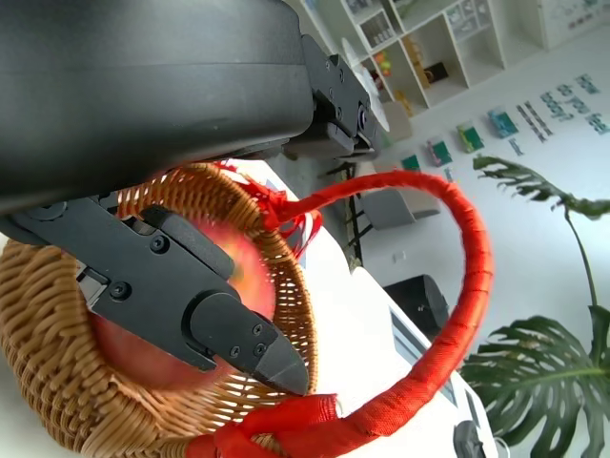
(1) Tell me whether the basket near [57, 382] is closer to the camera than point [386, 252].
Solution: yes
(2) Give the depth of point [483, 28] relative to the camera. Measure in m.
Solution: 3.36 m.
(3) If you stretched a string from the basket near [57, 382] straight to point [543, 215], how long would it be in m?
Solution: That's roughly 2.96 m.
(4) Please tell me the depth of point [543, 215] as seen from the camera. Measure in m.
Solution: Roughly 2.57 m.
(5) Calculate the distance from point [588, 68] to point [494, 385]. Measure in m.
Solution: roughly 2.97 m
